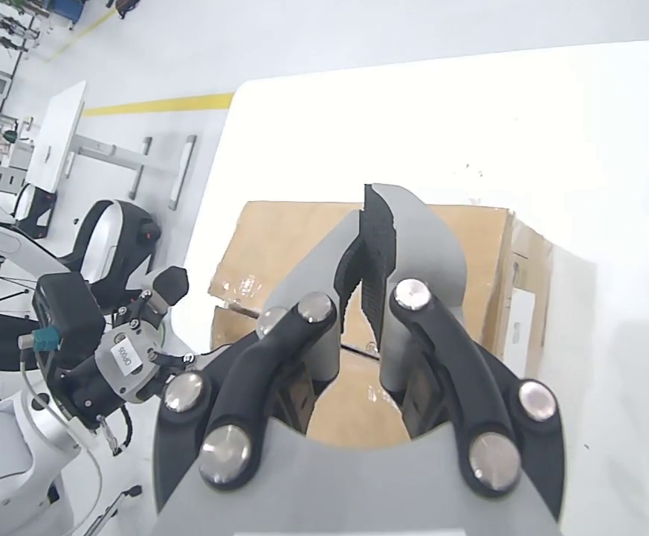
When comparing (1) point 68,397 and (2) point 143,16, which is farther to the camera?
(2) point 143,16

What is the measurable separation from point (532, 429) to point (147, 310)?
41.6 centimetres

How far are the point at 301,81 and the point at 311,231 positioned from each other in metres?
0.435

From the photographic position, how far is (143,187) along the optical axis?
260.3 cm

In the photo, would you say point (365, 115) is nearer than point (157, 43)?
Yes

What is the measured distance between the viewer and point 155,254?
2.341 metres

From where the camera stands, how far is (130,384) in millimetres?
364

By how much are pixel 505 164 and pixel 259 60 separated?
185.7 centimetres

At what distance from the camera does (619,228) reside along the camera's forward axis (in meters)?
0.300

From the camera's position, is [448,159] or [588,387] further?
[448,159]

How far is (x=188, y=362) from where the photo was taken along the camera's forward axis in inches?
14.92

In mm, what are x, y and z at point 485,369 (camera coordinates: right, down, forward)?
(32, 21, 71)

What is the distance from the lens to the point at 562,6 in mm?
851

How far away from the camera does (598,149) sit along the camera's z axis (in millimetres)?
311

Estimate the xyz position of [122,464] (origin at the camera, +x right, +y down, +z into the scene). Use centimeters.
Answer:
(-111.6, 107.4, 221.6)

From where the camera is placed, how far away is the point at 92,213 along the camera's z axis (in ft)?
7.237

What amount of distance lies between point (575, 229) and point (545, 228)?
29 mm

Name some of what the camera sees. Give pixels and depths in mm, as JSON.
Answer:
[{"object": "box", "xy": [262, 235], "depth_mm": 401}]
